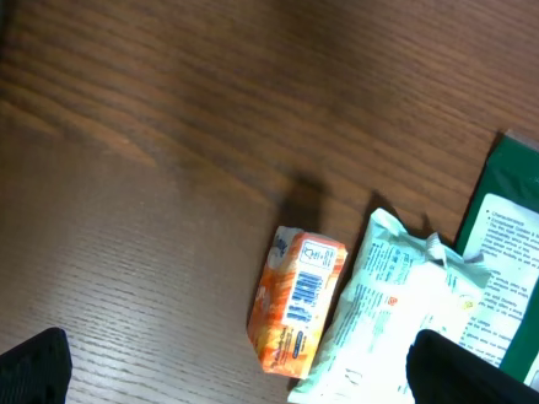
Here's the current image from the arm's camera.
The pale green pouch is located 6.9 inches from the end effector's fingertips.
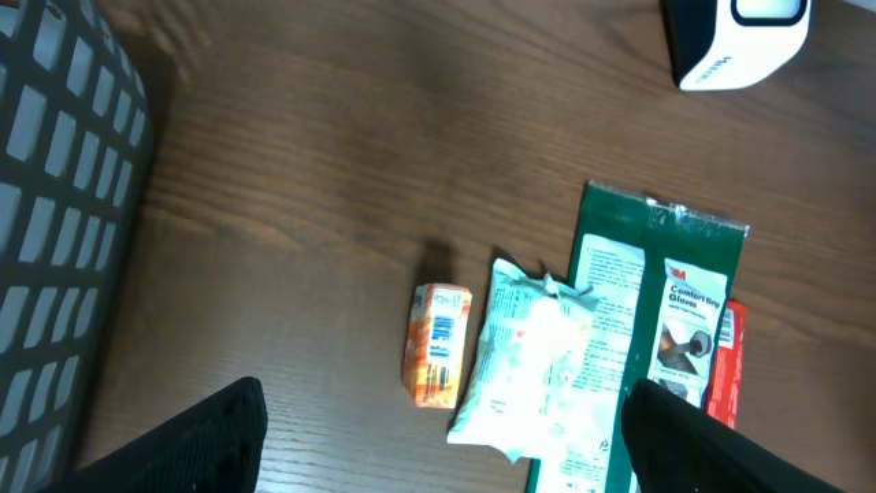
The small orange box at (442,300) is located 7.1 inches from the end effector's fingertips.
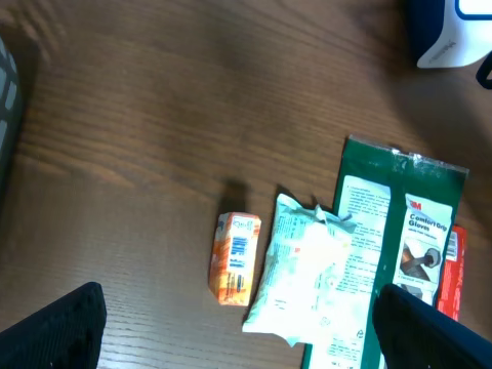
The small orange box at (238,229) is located 7.1 inches from the end effector's fingertips.
